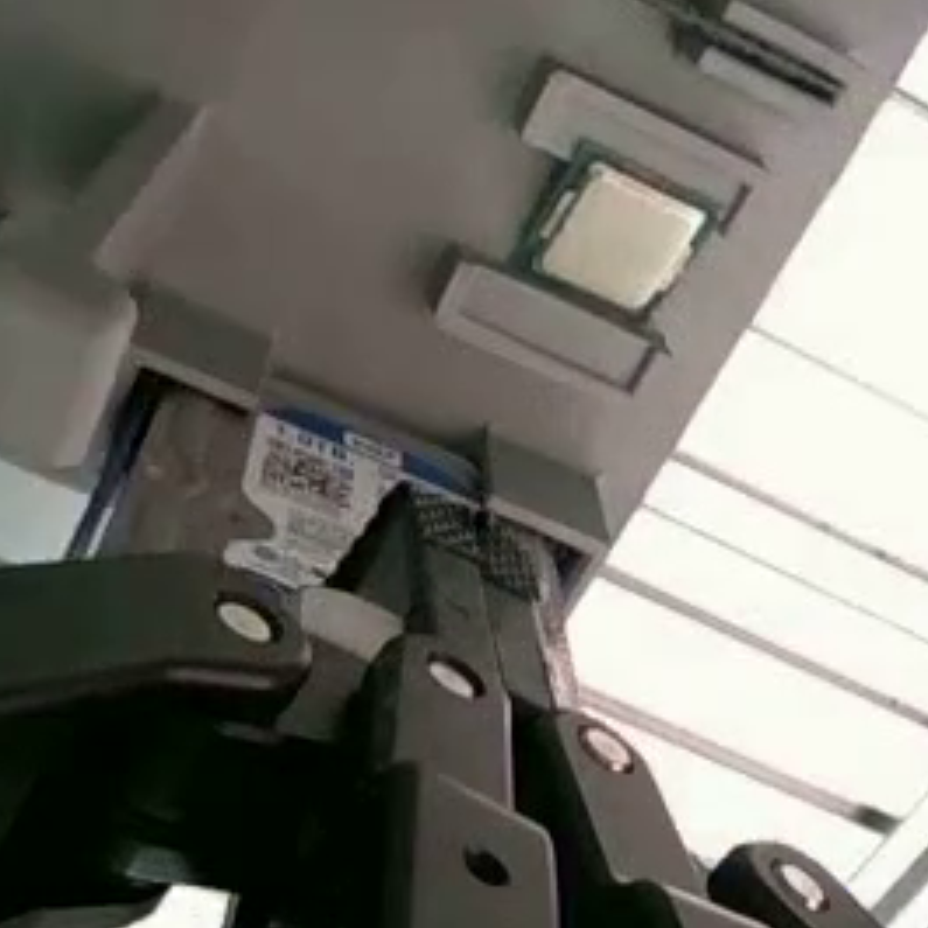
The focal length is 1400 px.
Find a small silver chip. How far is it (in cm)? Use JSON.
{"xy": [621, 239], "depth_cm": 32.8}
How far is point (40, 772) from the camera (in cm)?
10.1
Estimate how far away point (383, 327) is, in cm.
35.0
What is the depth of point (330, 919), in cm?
9.9
